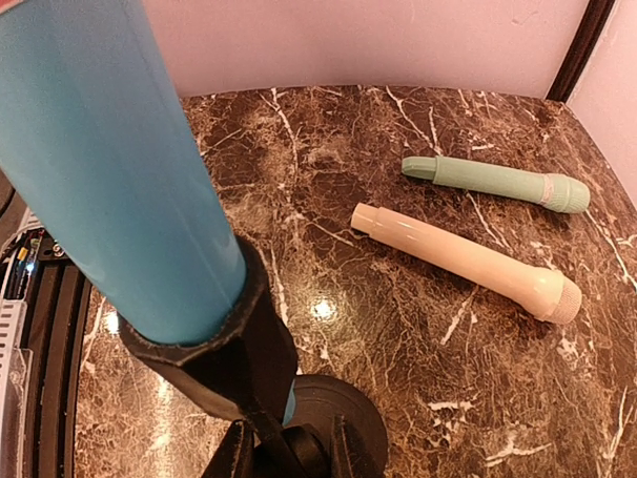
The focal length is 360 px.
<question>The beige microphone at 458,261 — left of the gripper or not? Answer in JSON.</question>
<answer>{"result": false}</answer>
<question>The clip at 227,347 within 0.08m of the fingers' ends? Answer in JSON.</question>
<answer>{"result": true}</answer>
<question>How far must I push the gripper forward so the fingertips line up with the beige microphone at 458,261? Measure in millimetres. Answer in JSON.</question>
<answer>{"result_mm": 202}</answer>
